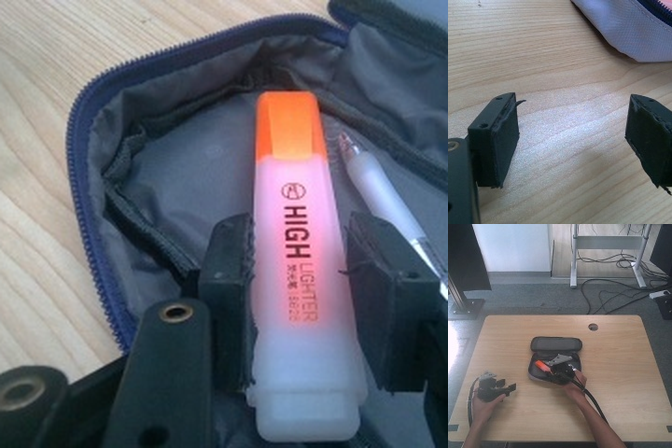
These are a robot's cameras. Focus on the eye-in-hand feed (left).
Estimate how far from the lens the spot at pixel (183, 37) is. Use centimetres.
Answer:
21.4 cm
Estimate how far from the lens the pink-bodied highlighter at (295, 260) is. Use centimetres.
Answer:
9.4 cm
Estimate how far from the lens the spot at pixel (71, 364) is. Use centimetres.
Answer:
13.1 cm
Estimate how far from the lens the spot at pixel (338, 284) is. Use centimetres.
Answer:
9.0 cm
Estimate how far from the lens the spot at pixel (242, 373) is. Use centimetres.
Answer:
7.8 cm
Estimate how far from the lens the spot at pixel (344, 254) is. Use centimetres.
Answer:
9.4 cm
